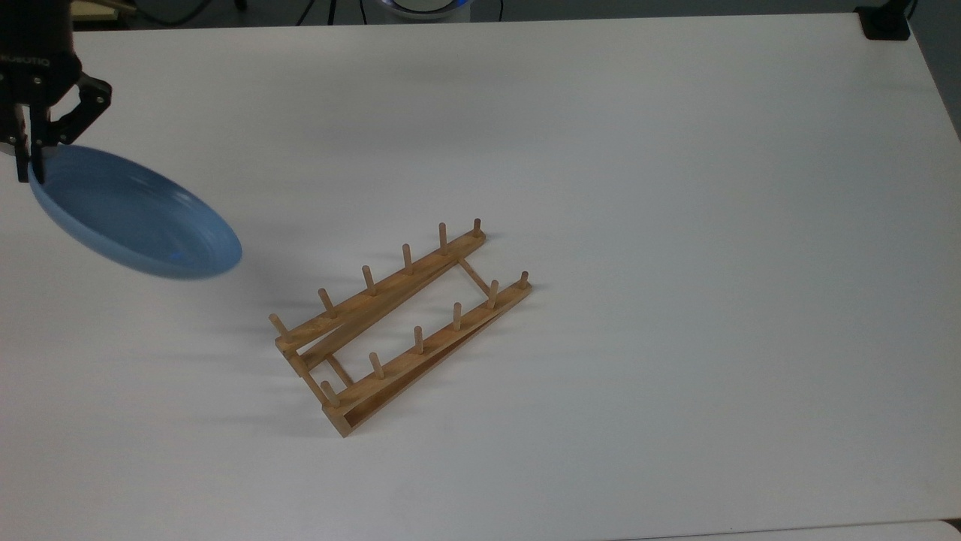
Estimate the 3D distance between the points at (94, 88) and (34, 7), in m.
0.084
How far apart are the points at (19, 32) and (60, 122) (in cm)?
10.2
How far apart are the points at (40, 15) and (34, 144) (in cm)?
12.2
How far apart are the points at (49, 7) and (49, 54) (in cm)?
3.6
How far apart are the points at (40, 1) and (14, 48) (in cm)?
4.0
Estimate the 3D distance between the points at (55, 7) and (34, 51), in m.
0.036
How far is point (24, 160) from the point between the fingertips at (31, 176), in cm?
2.2
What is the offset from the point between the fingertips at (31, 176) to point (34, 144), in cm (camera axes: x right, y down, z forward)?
2.1, -2.3, -2.8
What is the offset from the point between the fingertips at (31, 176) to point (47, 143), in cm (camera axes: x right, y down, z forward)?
2.7, -2.5, -2.0
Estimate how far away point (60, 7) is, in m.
0.500
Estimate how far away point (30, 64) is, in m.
0.525
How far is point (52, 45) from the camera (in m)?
0.507
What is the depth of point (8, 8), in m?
0.475
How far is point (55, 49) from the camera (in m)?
0.511
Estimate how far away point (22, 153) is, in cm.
56.7
